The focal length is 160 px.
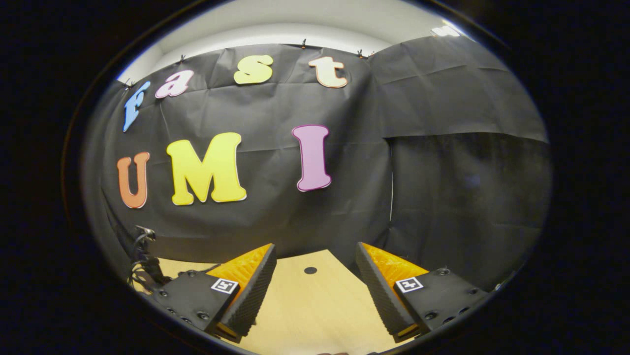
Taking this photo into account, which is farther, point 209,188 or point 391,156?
point 391,156

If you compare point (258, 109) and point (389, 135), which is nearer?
point (258, 109)

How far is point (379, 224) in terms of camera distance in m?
0.88

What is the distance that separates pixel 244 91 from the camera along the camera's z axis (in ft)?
2.02

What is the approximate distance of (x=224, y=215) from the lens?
58.5cm

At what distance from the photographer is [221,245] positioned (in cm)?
58.5

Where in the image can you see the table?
[309,305]

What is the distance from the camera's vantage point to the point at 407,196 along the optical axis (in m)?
0.77

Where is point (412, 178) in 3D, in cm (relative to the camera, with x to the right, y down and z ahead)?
(51.3, -1.7, 73.6)

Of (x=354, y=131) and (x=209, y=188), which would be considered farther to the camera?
(x=354, y=131)

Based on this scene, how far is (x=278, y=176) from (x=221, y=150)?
0.29m

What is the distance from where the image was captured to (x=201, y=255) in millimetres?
543

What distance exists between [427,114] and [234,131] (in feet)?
2.98

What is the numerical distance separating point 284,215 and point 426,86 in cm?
101.6

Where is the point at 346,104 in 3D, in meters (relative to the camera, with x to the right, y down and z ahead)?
(0.162, -0.455, 0.734)

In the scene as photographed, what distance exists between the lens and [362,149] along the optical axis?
794 millimetres

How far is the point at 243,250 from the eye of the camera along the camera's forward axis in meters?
0.63

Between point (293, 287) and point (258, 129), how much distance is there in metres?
0.74
